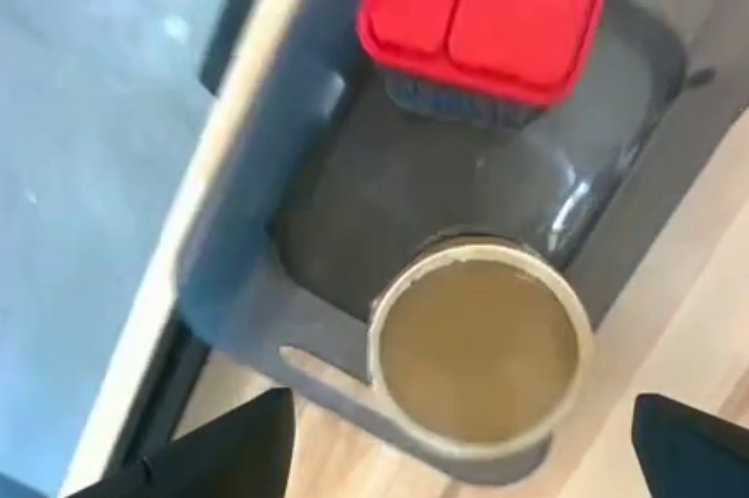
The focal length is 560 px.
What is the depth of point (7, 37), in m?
1.070
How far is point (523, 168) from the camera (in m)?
0.246
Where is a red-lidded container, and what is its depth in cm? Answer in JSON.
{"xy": [480, 42], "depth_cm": 15.7}
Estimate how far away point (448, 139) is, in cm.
24.6
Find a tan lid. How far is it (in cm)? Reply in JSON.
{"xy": [480, 353], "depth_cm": 14.9}
